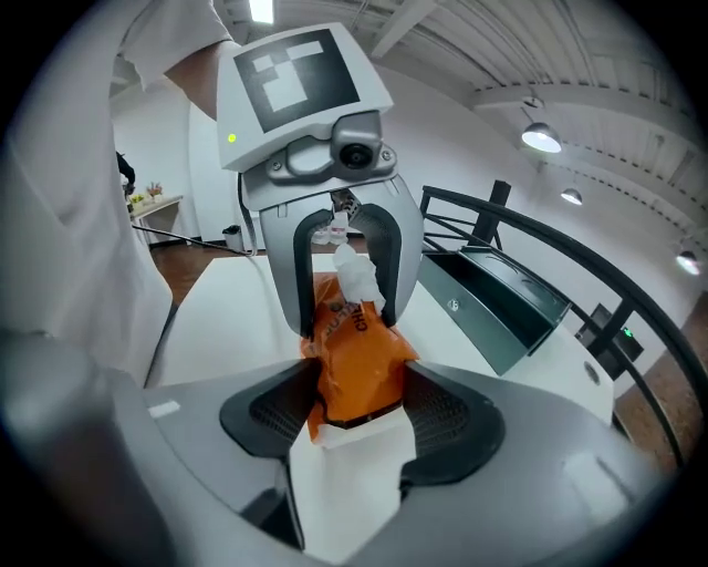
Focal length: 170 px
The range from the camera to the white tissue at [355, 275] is 121 mm.
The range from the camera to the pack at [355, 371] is 94 mm.
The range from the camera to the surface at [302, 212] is 100 mm.
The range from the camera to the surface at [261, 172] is 88 mm.
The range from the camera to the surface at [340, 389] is 88 mm.
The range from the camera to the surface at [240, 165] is 77 mm.
